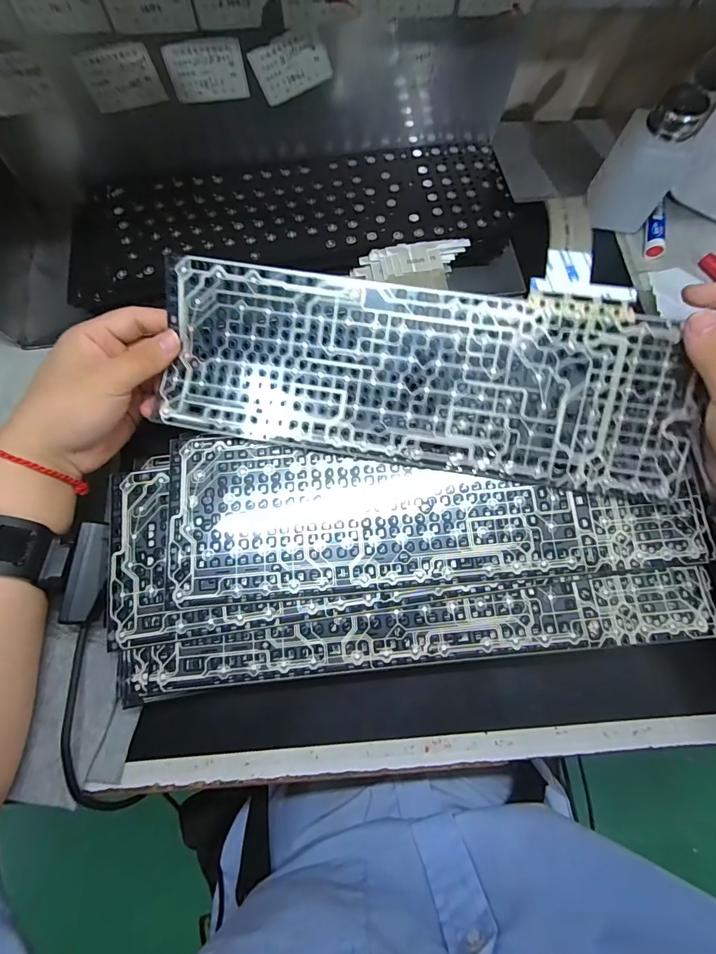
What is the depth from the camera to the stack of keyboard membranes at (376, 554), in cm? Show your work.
Edge pixels: (109, 583), (703, 514)
Actual span across the line of sight ~ 41.6 cm
Apparent span = sqrt((703 - 109)**2 + (583 - 514)**2) = 598 px
Focal length ~ 400 px
Depth = focal length * actual span / apparent span = 400 * 41.6 / 598 = 27.8 cm
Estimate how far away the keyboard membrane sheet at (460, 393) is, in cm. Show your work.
Edge pixels: (177, 356), (698, 410)
Actual span across the line of sight ~ 36.1 cm
Apparent span = sqrt((698 - 177)**2 + (410 - 356)**2) = 524 px
Depth = focal length * actual span / apparent span = 400 * 36.1 / 524 = 27.6 cm
